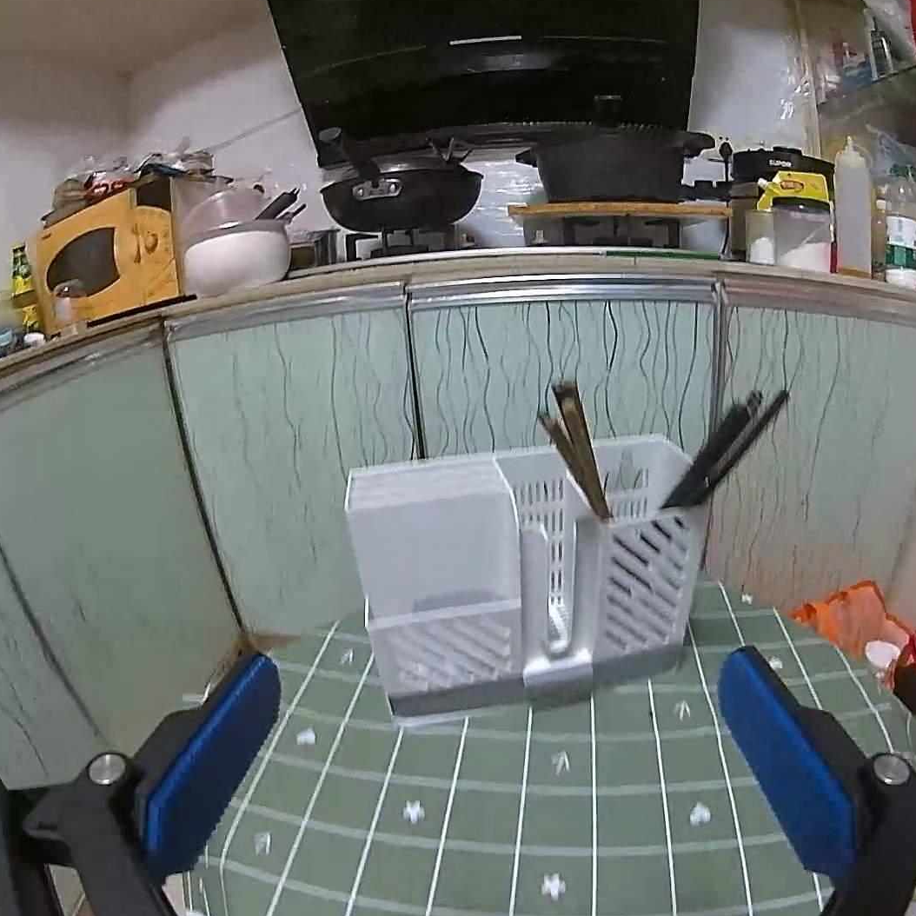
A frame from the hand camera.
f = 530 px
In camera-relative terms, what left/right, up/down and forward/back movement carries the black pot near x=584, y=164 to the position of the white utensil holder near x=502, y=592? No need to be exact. 0.15 m to the left, 0.67 m down, 0.45 m back
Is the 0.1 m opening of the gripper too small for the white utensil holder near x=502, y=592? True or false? true
